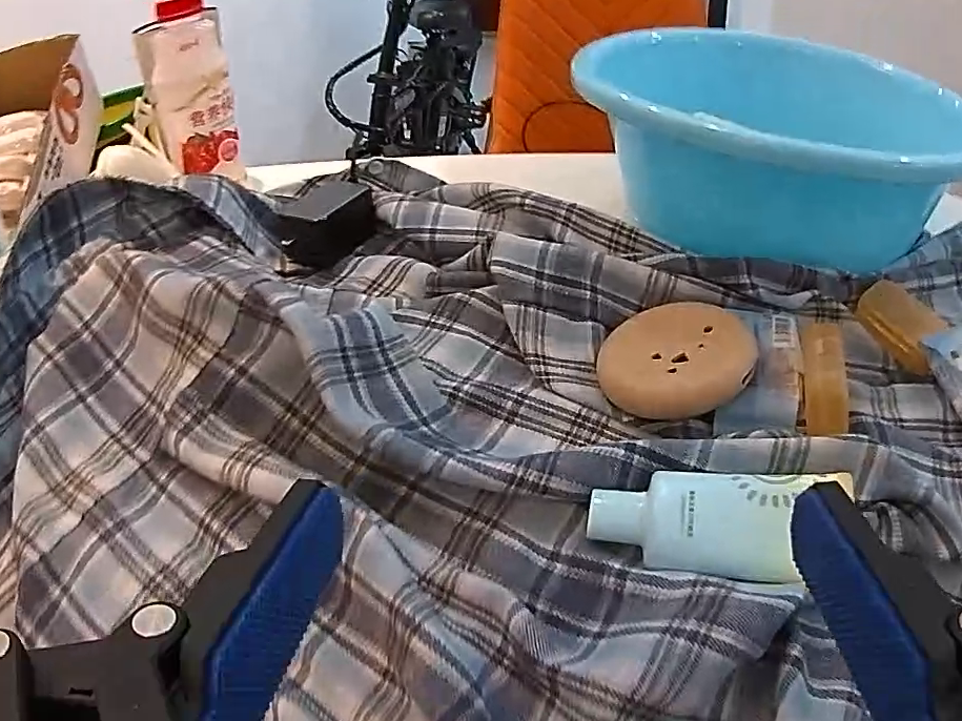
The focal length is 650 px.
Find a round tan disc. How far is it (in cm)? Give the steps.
Pixel: (675, 361)
Edge pixels: (596, 362), (756, 362)
Apparent size = 756 - 596 = 160 px
Actual size ≈ 7.8 cm
Distance = focal length · actual size / apparent size = 650 · 7.8 / 160 = 31.7 cm
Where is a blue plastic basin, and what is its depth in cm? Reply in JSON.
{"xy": [780, 148], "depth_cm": 29.4}
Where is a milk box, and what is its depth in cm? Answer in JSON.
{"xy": [191, 96], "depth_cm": 40.8}
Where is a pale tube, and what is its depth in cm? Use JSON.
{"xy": [707, 527], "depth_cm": 23.7}
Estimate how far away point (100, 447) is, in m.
0.239
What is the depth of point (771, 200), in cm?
33.9
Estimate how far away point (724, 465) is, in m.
0.264
